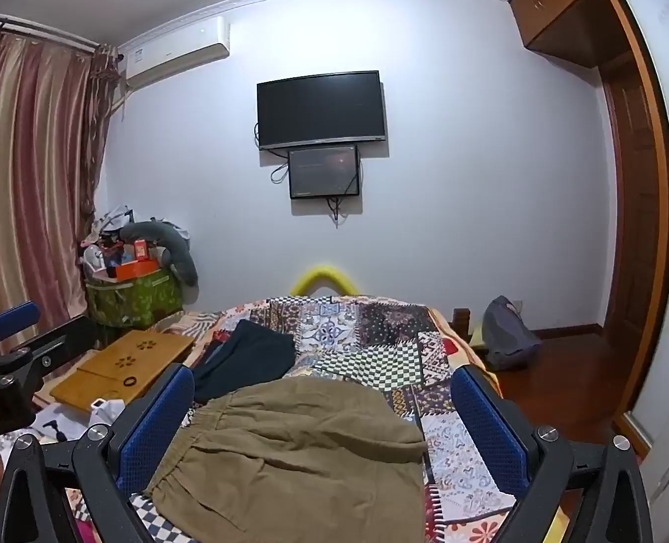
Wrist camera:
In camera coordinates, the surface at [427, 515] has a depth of 27.5 cm.
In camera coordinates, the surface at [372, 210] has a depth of 175.6 cm.
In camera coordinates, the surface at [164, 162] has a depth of 180.8 cm.
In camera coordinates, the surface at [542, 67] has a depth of 138.2 cm.
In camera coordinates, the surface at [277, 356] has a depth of 79.9 cm.
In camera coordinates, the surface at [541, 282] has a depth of 173.4 cm.
